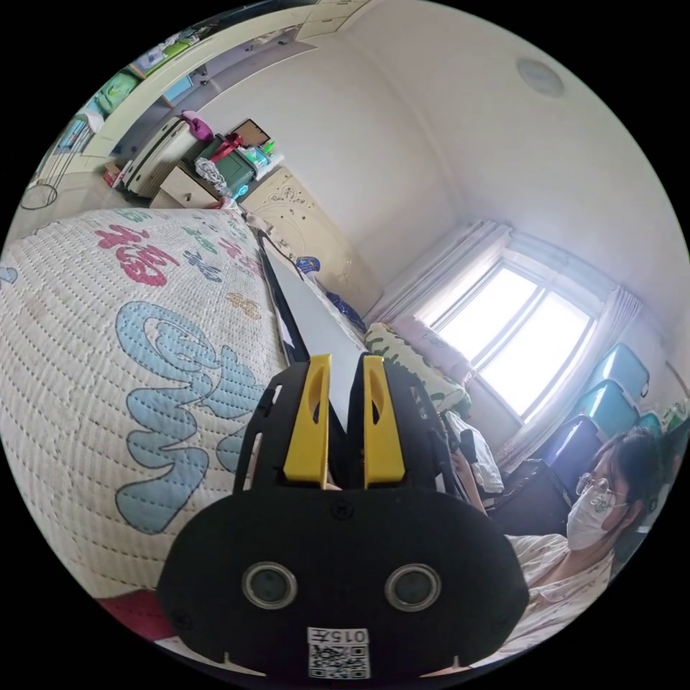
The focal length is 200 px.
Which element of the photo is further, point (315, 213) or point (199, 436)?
point (315, 213)

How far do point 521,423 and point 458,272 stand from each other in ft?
7.132

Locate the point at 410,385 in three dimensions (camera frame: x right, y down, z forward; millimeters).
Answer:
(30, 16, 95)

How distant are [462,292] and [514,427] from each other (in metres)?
2.095

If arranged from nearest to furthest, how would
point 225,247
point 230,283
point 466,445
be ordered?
point 230,283, point 225,247, point 466,445

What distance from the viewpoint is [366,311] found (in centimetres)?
347.9

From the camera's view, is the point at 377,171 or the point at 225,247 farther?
the point at 377,171

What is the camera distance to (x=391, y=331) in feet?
6.858

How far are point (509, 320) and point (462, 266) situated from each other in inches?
41.41

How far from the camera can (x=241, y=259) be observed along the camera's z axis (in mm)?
605

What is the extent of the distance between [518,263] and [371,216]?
2.472 metres

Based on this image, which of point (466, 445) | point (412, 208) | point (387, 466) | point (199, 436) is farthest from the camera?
point (412, 208)

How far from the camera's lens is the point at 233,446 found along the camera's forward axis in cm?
15.1

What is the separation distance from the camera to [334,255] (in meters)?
2.690

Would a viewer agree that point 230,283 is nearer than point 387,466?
No

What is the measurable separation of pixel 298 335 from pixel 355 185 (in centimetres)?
280.6

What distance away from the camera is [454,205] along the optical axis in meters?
2.795

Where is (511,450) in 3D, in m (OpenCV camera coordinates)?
(1.431, 0.865, 1.310)

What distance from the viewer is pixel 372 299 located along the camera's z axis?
343.5 centimetres

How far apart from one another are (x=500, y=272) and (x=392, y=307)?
2007 mm

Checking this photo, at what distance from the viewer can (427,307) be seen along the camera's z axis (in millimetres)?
2669

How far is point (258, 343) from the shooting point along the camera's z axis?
12.33 inches

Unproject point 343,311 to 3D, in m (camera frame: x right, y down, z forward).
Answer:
(-0.082, -0.526, 2.577)
